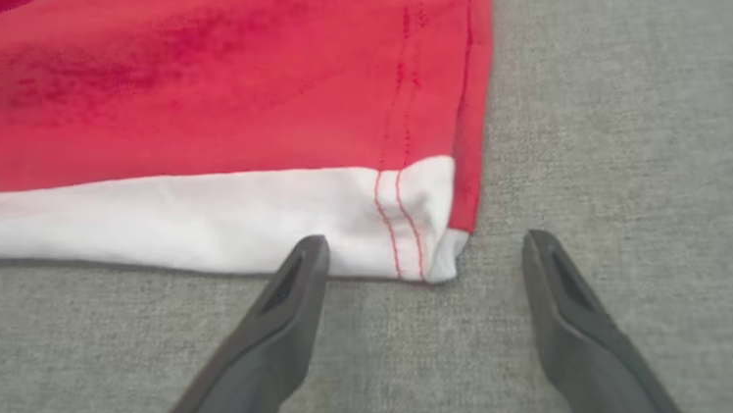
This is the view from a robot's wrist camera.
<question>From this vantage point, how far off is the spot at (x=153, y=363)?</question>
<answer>The spot at (x=153, y=363) sits about 11.5 cm away.</answer>
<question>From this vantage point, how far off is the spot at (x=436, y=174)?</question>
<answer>The spot at (x=436, y=174) sits about 10.9 cm away.</answer>
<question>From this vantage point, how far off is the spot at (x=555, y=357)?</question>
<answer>The spot at (x=555, y=357) sits about 7.9 cm away.</answer>
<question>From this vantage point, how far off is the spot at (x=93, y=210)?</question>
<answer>The spot at (x=93, y=210) sits about 13.2 cm away.</answer>
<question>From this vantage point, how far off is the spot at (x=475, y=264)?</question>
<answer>The spot at (x=475, y=264) sits about 10.3 cm away.</answer>
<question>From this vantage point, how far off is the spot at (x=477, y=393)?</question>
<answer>The spot at (x=477, y=393) sits about 9.0 cm away.</answer>
